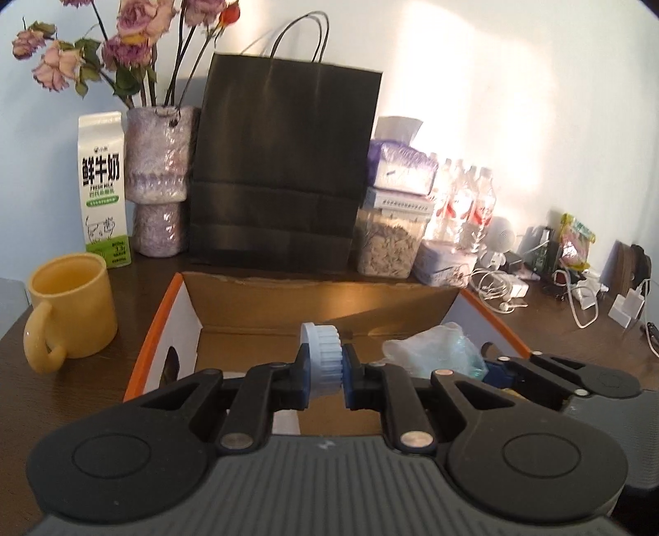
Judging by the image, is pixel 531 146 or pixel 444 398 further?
pixel 531 146

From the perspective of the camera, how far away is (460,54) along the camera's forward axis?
461mm

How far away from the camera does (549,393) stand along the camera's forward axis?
0.417ft

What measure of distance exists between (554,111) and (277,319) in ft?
2.64

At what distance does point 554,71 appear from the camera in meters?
0.48

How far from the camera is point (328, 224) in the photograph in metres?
0.47

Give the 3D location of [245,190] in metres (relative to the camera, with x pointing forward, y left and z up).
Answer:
(0.432, 0.121, 0.125)

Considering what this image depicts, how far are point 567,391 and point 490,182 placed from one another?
561 mm

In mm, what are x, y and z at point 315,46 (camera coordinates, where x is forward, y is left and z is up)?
(431, 22, 400)

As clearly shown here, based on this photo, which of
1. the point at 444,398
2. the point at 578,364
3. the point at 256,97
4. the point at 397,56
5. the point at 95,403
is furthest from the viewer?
the point at 397,56

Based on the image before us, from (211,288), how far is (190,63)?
413mm

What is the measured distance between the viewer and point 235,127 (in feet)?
1.29

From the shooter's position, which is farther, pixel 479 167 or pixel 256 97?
pixel 479 167

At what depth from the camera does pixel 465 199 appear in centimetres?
56.5

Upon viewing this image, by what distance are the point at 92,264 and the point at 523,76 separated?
2.840 ft

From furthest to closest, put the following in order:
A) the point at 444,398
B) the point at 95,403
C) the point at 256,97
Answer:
1. the point at 256,97
2. the point at 95,403
3. the point at 444,398

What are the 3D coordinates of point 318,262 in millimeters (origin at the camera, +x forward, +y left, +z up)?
(490, 14, 21)

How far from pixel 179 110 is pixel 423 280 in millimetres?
481

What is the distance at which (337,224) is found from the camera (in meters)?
0.47

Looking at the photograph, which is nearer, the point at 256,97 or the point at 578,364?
the point at 578,364

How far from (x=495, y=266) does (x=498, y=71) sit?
0.45 m

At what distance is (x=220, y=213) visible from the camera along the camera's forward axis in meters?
0.44

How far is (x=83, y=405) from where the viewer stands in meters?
0.19
